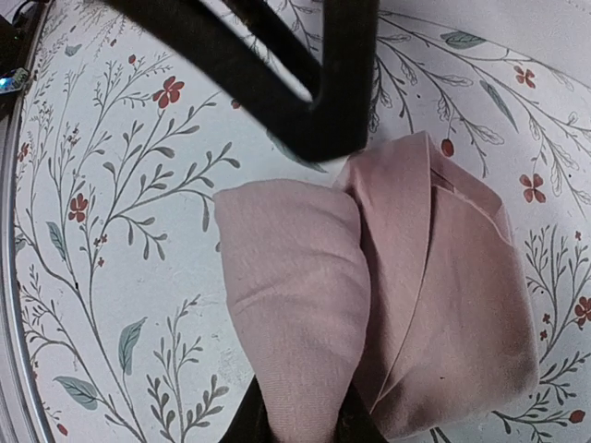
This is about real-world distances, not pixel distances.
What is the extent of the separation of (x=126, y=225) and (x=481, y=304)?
5.95 inches

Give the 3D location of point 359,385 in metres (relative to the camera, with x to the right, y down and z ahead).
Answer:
(0.020, 0.052, 0.088)

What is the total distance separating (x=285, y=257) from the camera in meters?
0.082

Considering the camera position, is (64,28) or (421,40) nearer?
(421,40)

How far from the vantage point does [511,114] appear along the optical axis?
115mm

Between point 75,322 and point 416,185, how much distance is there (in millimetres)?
165

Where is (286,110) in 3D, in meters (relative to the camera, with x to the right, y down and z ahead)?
(-0.002, -0.022, 0.061)

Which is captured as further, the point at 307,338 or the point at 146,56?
the point at 146,56

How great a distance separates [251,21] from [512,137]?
11.7cm

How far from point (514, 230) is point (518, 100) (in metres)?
0.065

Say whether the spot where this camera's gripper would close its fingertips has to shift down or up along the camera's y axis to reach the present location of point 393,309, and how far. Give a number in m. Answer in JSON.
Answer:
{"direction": "up", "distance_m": 0.024}

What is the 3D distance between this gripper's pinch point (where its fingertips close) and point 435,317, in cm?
4.9

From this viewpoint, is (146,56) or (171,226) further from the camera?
(146,56)

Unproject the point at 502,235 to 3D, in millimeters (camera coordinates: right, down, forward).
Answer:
(78, 6, 102)

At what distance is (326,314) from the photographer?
76 millimetres

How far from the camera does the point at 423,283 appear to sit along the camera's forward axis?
97 mm

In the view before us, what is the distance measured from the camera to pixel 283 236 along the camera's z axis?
0.084 meters

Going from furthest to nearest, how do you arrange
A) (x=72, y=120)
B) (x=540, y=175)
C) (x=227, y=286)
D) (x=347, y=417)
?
(x=72, y=120) → (x=540, y=175) → (x=227, y=286) → (x=347, y=417)

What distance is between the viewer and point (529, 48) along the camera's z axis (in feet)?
0.379

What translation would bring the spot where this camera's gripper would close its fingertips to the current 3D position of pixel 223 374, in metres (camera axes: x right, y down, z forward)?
(-0.029, 0.006, 0.014)

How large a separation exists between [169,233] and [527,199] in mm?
150

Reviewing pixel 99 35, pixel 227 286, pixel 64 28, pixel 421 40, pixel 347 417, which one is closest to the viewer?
pixel 347 417

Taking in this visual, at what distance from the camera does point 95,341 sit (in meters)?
0.118

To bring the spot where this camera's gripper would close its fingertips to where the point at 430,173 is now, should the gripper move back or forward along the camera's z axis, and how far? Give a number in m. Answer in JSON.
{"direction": "forward", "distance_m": 0.019}

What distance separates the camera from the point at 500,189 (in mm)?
108

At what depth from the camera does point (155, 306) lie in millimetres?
118

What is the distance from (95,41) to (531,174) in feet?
0.936
